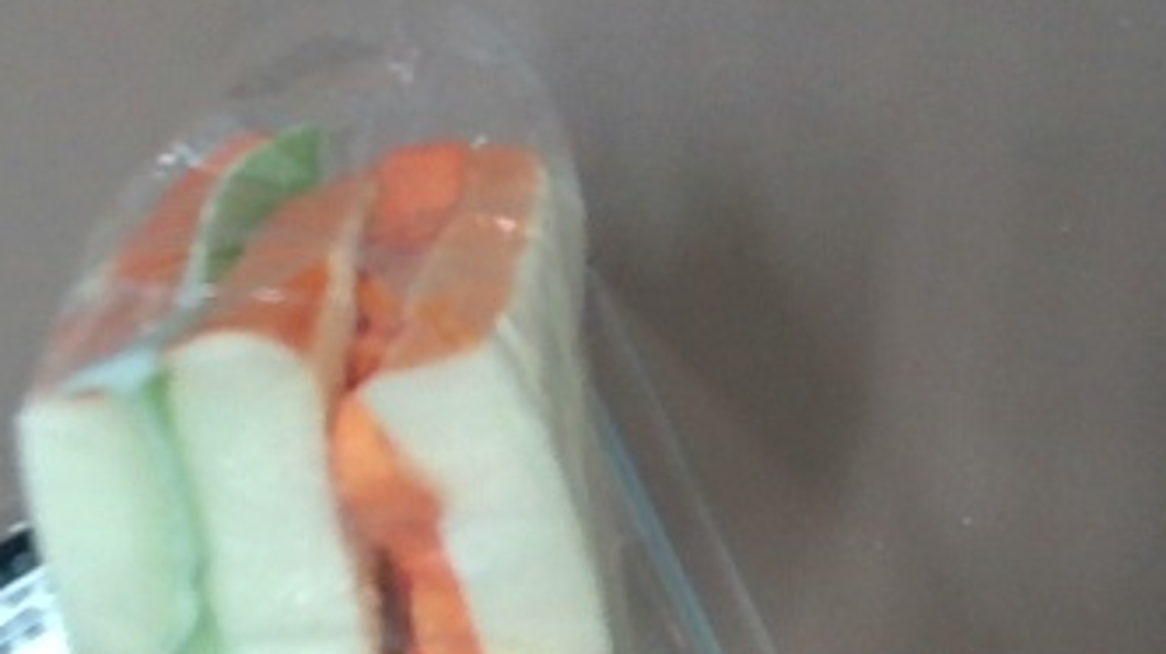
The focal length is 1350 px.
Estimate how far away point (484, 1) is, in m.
0.365
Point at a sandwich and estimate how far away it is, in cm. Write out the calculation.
Position in the image: (295, 431)
Endpoints: (70, 644), (604, 598)
Span in pixels = sqrt((604 - 70)**2 + (644 - 598)**2) = 536 px
Actual span ~ 5.1 cm
Depth = focal length * actual span / span in pixels = 1350 * 5.1 / 536 = 12.8 cm
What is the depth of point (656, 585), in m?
0.354
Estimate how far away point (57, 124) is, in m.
0.376
